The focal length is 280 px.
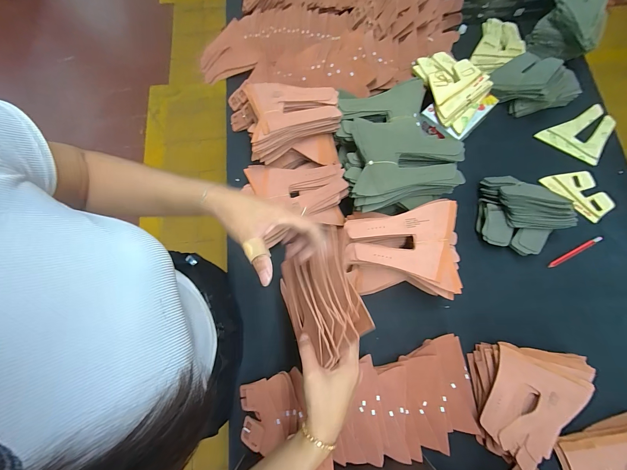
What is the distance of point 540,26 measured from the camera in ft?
2.307

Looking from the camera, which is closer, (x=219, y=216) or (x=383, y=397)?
(x=219, y=216)

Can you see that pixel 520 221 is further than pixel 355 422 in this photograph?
Yes

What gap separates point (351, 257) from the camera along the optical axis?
503 mm

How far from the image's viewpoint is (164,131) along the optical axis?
5.278ft

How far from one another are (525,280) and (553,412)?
250 mm

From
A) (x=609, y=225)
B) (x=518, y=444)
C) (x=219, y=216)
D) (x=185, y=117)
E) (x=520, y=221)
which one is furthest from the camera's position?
(x=185, y=117)

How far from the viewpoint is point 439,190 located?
547 mm

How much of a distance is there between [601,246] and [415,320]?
458mm

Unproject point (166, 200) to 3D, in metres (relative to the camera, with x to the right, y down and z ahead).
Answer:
(-0.173, -0.041, 0.329)

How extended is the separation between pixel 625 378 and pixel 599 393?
60 mm

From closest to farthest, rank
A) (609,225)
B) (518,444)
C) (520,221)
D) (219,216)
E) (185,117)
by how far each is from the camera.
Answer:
(219,216), (518,444), (520,221), (609,225), (185,117)

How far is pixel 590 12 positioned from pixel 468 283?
695mm

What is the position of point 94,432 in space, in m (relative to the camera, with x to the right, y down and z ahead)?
(-0.134, 0.121, 0.171)

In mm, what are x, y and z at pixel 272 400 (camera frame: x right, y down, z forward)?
(-76, 311, 524)

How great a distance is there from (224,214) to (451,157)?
423 mm

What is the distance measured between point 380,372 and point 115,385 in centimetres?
45.8

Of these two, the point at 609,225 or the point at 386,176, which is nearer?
the point at 386,176

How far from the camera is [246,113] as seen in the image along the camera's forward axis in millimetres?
698

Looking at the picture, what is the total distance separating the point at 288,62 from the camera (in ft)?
2.217

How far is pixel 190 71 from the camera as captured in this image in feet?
5.481

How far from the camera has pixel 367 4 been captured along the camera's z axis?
0.762 meters

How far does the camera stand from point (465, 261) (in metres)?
0.624
